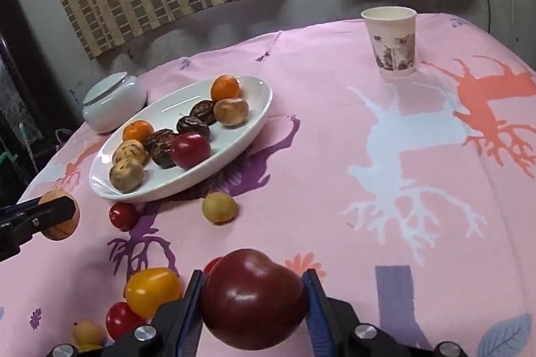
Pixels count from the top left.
Width-wise, the dark red fruit comes in at 40 mm.
